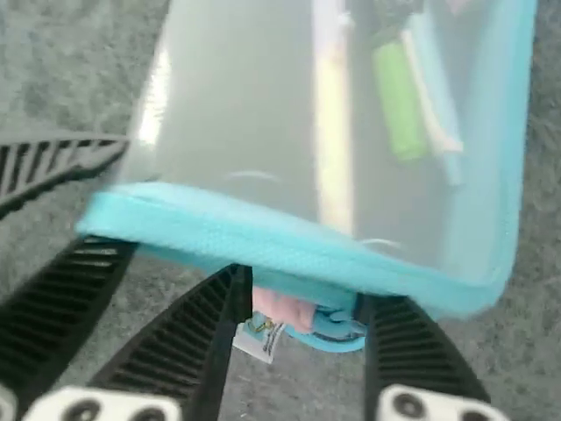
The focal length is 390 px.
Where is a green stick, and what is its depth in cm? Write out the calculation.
Location: (399, 101)
Edges: (381, 105), (417, 96)
Size in the image = √((417 − 381)² + (105 − 96)²) = 37 px
Real size ≈ 1.8 cm
Distance = focal length × real size ÷ size in the image = 390 × 1.8 ÷ 37 = 19.0 cm
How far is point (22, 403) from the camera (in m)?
0.099
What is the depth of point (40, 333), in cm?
10.8
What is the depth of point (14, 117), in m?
0.191
